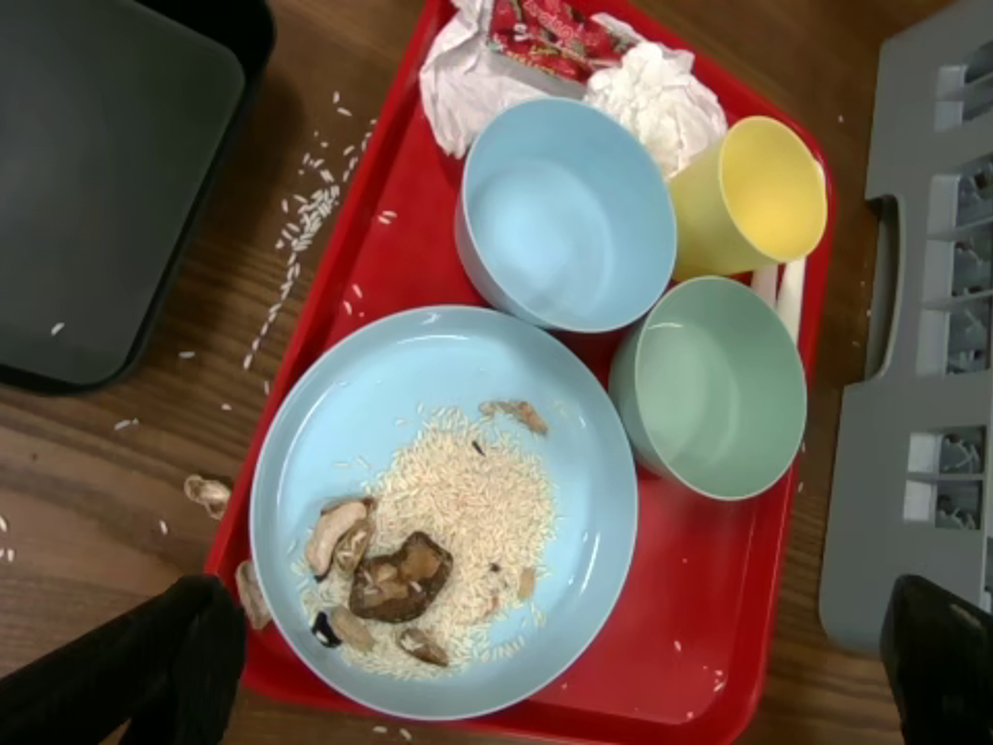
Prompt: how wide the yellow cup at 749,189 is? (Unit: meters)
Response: ~0.084 meters

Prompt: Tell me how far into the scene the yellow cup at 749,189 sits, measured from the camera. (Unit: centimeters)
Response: ~39.0 centimeters

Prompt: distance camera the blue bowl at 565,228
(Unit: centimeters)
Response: ~37.6 centimeters

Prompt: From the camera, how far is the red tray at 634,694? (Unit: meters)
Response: ~0.357 meters

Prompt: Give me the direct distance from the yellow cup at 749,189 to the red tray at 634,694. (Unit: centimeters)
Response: ~28.9 centimeters

